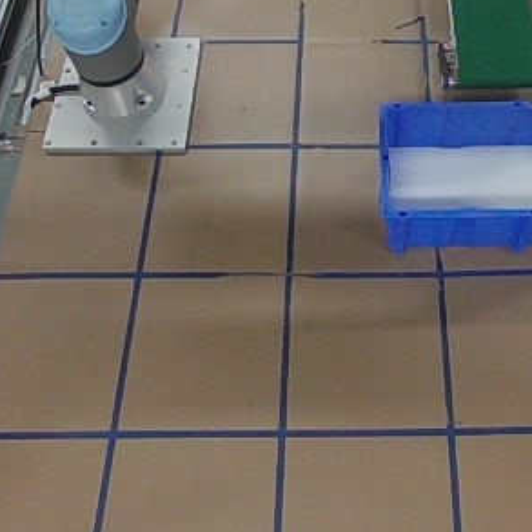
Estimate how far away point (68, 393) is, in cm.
97.7
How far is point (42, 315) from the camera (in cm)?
103.1
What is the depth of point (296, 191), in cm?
113.7
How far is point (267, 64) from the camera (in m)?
1.271
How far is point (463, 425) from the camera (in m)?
0.948
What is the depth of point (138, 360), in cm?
100.0
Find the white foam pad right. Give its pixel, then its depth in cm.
(478, 175), 111.3 cm
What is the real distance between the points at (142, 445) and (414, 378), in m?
0.396
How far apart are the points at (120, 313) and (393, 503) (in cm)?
49.1
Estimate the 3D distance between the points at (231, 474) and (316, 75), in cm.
69.7
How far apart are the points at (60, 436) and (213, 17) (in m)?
0.797
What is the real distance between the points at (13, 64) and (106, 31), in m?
1.489
